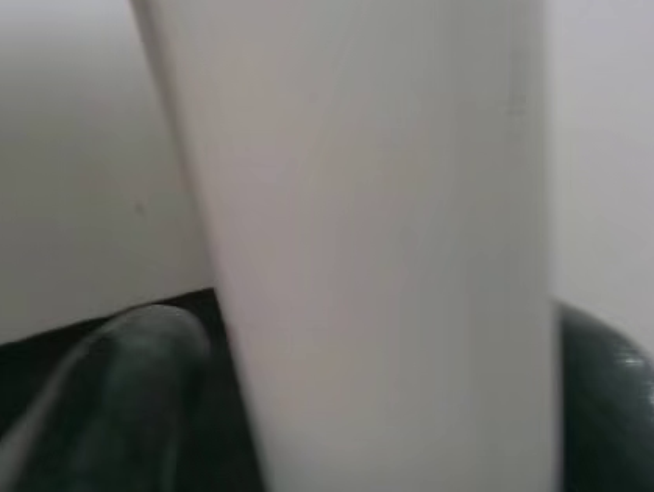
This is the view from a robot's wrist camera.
<question>how far away is the spot at (x=528, y=392) from the camera in this shot
I need it in centimeters. Roughly is fine. Leave out the unit.</question>
<answer>7</answer>
<question>Work out how far the spot at (x=528, y=392) is from the spot at (x=99, y=358). I need it in centimeters. Roughly is fine. Leave out the unit.</question>
<answer>5</answer>
<question>The spot at (x=551, y=456) is how far from the spot at (x=116, y=361)? I need it in centimeters. Roughly is fine. Leave out the unit.</question>
<answer>5</answer>
<question>I'm checking: the spot at (x=637, y=425) further than 3.4 cm from the camera? (yes/no)</question>
<answer>yes</answer>
